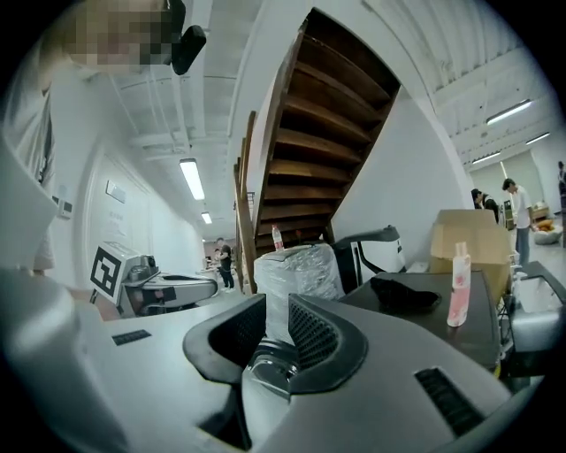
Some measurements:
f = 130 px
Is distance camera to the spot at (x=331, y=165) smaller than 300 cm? yes
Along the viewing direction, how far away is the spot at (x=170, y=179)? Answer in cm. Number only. 185.7
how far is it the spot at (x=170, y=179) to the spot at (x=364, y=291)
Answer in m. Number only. 2.949
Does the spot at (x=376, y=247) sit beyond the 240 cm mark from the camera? no
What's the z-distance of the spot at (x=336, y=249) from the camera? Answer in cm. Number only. 139.5
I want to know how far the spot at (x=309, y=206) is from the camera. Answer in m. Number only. 1.761
